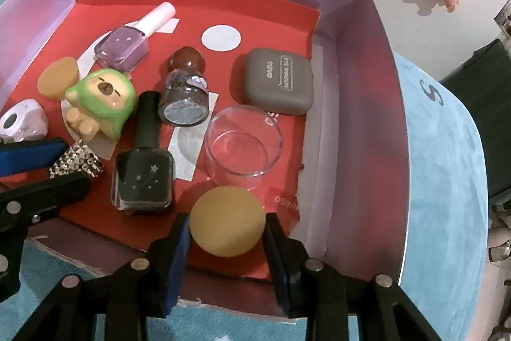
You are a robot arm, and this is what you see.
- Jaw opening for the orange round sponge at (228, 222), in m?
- Approx. 0.037 metres.
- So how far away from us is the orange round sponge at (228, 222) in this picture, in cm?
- Approx. 11.3 centimetres.
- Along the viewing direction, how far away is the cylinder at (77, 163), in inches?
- Approx. 4.8 inches.
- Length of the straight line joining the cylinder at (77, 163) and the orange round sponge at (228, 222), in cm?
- Approx. 9.3 centimetres.
